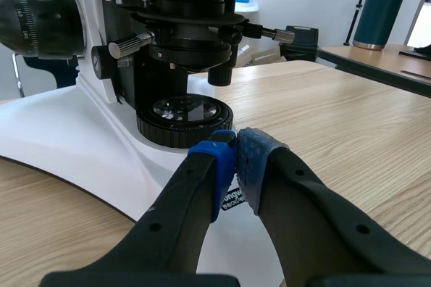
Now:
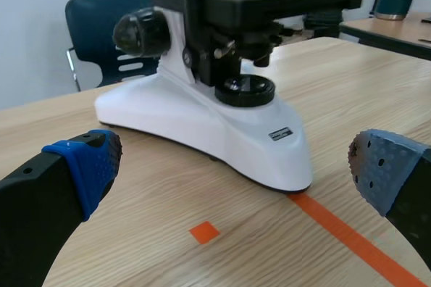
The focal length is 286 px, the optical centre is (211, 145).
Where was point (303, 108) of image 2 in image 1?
hidden
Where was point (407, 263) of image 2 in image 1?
out of view
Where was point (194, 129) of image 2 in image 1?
[103, 175]
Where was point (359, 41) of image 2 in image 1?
[337, 67]
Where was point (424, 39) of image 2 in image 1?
[405, 70]
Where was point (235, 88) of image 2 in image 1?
[170, 115]
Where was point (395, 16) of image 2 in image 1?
[373, 45]
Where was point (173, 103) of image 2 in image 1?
[78, 131]
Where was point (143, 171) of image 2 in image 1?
[14, 239]
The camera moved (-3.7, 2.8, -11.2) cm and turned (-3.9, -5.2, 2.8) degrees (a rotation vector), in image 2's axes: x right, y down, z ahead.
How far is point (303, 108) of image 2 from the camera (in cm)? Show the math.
Same point in image 1: hidden, so can't triangulate
Depth by eye ≈ 43.9 cm
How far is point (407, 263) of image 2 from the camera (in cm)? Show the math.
Same point in image 1: out of view, so can't triangulate
Depth by eye ≈ 22.1 cm
